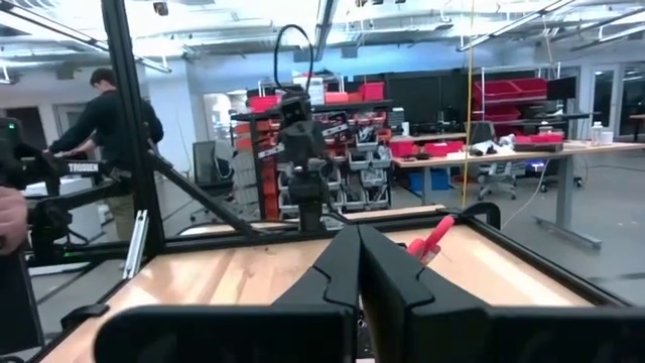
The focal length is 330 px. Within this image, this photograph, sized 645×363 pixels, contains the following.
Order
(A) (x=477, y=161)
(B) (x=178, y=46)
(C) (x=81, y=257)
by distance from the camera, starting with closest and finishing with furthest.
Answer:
(C) (x=81, y=257), (A) (x=477, y=161), (B) (x=178, y=46)

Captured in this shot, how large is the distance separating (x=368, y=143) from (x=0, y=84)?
492.2cm

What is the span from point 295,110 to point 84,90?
16.355 ft

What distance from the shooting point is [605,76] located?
4537mm

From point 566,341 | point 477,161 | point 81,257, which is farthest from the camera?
point 477,161

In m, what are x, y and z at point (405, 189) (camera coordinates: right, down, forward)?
(0.940, 0.072, 3.783)

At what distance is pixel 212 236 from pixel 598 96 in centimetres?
573.7

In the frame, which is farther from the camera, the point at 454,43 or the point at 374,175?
the point at 454,43

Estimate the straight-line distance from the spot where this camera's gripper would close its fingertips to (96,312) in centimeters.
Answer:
55.6

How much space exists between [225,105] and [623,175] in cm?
541.9

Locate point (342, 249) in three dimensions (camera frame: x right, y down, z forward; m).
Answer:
(0.005, 0.017, 0.084)

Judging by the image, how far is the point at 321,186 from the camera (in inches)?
28.49

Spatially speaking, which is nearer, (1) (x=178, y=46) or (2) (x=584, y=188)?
(2) (x=584, y=188)

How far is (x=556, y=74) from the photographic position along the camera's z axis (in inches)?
180.46

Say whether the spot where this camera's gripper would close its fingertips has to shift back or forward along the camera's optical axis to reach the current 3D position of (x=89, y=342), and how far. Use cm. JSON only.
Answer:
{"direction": "forward", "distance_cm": 32.4}

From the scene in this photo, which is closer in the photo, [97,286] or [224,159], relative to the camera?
[97,286]

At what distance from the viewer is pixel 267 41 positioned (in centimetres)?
466.3

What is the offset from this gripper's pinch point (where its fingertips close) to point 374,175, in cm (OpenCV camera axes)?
(33.9, -6.6, 217.5)

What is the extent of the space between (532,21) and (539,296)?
548.1 cm

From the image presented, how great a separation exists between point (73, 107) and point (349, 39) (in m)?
3.84

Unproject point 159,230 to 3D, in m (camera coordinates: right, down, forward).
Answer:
(-0.363, 0.105, 0.719)

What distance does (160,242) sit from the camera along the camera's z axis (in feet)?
2.37

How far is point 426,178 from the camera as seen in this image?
253.1 centimetres

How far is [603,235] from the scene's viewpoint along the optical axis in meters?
2.56

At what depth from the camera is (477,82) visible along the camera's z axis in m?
4.18

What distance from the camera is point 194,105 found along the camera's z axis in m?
4.58

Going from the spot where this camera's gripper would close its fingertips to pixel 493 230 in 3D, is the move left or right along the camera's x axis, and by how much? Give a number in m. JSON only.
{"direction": "right", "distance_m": 0.339}
